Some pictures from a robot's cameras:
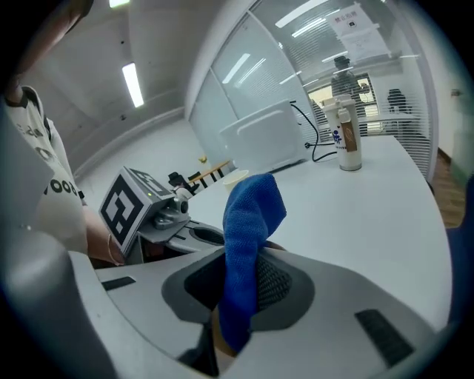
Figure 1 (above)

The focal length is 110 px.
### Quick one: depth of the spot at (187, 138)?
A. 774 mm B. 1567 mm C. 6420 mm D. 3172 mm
D.

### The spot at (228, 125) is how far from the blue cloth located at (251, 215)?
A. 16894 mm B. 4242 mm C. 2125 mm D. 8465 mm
C.

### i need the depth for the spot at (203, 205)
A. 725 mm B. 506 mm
B.

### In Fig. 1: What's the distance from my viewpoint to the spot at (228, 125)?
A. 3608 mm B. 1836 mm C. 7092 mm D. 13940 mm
B.

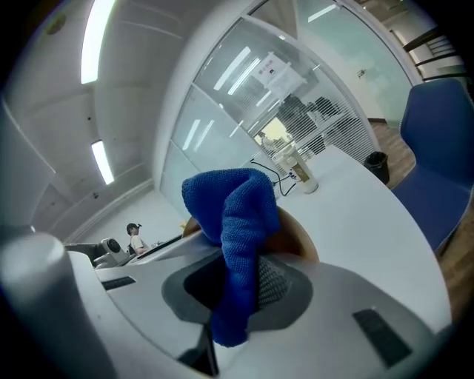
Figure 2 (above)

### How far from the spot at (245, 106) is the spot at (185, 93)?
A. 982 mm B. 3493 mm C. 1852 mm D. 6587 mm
A.

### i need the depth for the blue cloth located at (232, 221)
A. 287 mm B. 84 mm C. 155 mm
B.

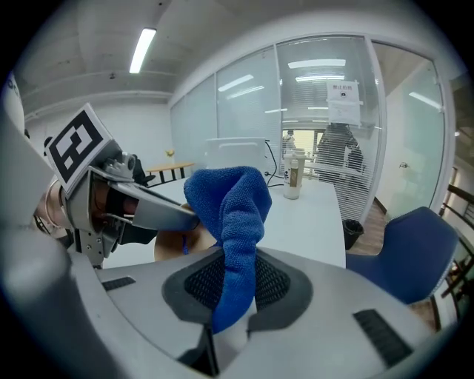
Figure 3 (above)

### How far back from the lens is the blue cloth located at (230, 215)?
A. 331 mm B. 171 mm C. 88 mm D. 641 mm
C.

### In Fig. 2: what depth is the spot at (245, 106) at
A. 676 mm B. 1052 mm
B.

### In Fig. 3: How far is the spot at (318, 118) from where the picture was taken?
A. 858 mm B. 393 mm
A.

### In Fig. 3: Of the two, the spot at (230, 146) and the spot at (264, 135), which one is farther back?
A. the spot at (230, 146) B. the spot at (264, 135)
B.

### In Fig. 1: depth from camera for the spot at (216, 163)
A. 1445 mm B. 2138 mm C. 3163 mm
C.

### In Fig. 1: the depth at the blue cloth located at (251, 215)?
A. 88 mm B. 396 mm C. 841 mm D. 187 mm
A.

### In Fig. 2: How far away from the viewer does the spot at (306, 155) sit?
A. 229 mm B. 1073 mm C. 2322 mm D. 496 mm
B.

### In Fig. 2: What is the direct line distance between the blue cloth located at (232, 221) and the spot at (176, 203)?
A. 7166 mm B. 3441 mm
B.

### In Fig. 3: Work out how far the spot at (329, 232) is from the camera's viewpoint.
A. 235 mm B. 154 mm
A.

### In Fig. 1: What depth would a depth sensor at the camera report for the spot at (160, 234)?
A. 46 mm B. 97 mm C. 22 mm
B.

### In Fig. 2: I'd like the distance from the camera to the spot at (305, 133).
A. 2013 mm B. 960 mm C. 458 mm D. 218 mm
B.

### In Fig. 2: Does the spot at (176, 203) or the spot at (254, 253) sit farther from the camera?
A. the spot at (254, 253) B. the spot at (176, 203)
B.

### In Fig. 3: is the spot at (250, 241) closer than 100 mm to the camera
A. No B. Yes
B.

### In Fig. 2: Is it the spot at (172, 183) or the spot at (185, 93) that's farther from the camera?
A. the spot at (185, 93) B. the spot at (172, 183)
B.

